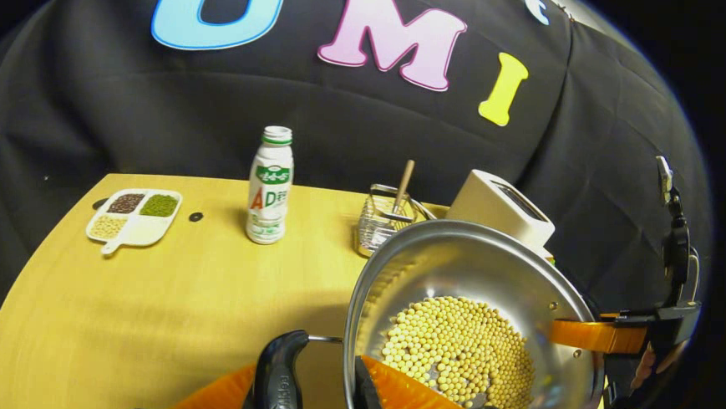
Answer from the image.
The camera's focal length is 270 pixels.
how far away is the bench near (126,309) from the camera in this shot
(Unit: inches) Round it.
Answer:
8 in
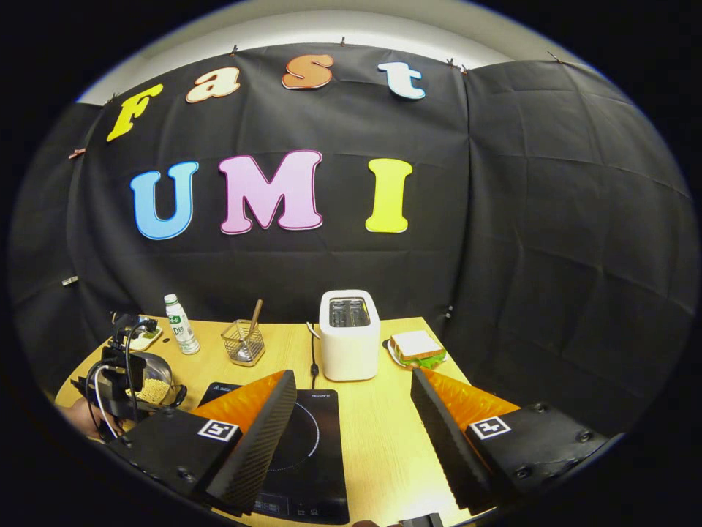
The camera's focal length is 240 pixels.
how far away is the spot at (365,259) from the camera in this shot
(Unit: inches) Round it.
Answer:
34 in
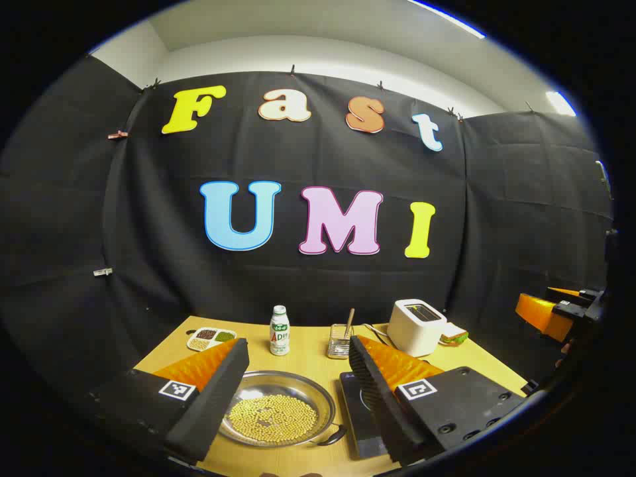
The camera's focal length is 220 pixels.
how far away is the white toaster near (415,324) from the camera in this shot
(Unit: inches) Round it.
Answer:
22 in
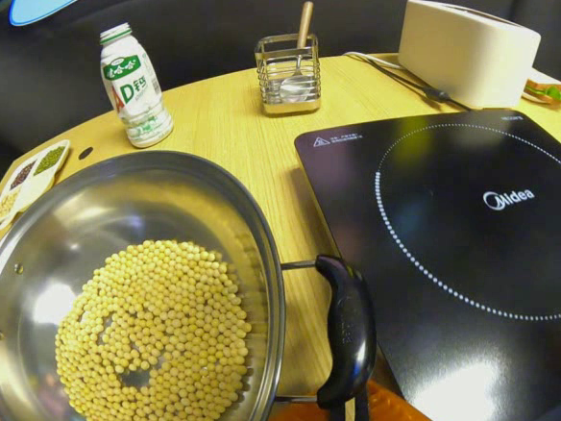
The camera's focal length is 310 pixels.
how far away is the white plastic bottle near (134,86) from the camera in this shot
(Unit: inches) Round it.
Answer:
13 in
